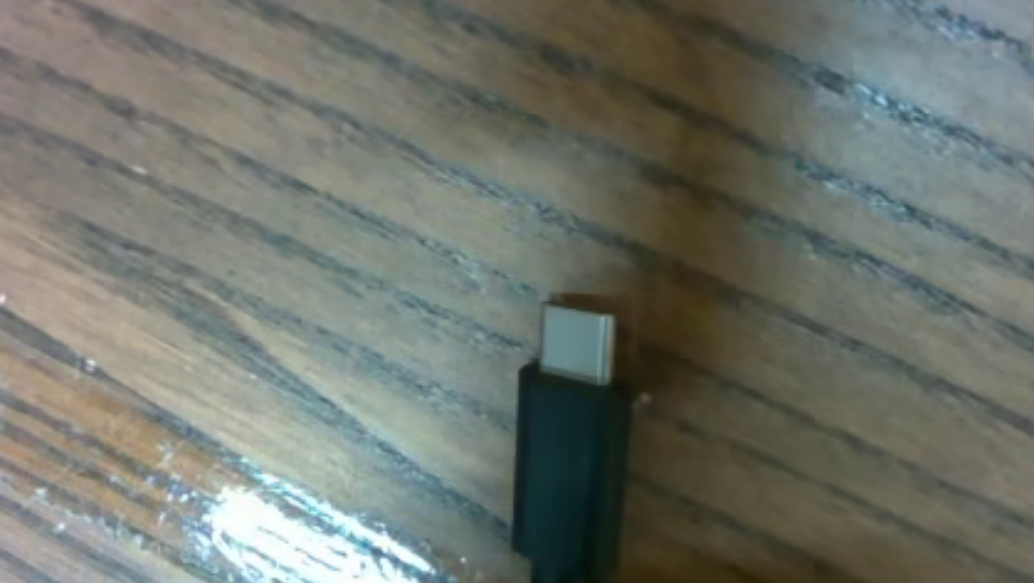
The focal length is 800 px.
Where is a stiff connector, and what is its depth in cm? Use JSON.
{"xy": [576, 384], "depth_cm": 8.3}
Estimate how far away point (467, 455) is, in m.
0.090
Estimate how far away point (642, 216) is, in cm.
8.0
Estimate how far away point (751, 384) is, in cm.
8.5
